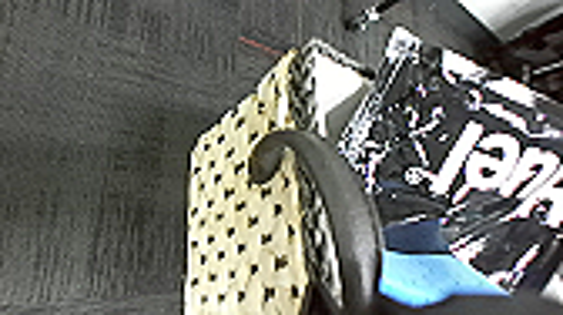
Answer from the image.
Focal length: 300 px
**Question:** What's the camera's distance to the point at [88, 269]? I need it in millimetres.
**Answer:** 471

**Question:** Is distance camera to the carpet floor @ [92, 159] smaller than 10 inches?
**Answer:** No.

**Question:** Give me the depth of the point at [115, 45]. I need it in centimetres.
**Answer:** 56.1

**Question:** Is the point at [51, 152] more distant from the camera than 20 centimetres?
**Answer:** Yes.

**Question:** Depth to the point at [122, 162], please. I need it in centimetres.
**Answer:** 53.1

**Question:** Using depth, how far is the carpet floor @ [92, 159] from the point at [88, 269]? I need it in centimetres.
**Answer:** 17.9

